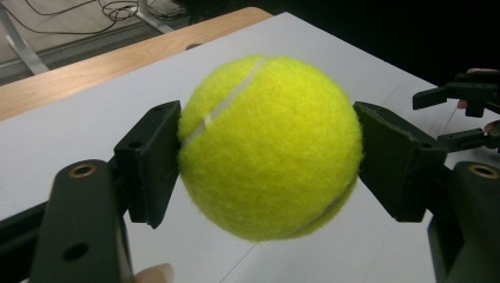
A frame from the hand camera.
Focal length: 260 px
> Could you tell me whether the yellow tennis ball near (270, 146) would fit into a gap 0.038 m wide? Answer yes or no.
No
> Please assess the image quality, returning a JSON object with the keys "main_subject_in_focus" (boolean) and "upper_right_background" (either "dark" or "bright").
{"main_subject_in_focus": true, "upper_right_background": "dark"}
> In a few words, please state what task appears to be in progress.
Gripping a tennis ball
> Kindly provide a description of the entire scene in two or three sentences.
A bright yellow-green tennis ball is held between the two black jaws of a gripper, above a white surface with a wooden surface along its far edge. A fingertip is visible at the lower left, and further black mechanical parts with fingers beside them appear at the right. Cables and metal legs can be seen in the upper left background, while the upper right is dark.
